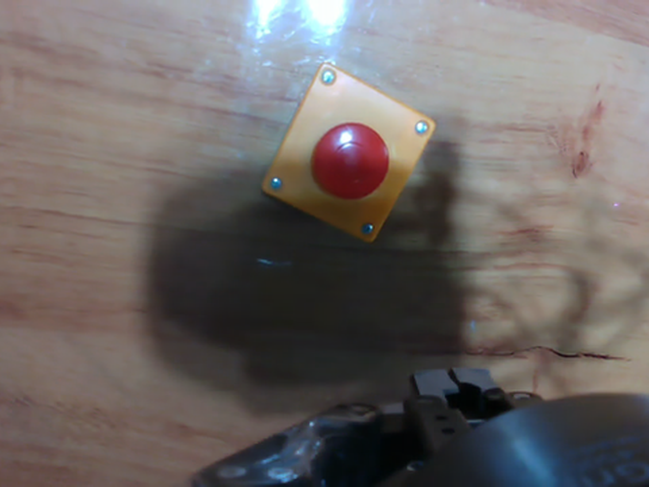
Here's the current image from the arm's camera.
Out of point (287, 156) and point (268, 246), which one is the farther away?
point (268, 246)
Distance of point (283, 376) relative to point (166, 156)?
about 17.2 centimeters
What's the as-the-crow-flies distance from point (127, 329) to point (287, 156)?
about 17.7 centimeters
Could you tell me how far apart point (365, 226) and point (499, 234) really are?
about 12.4 centimeters
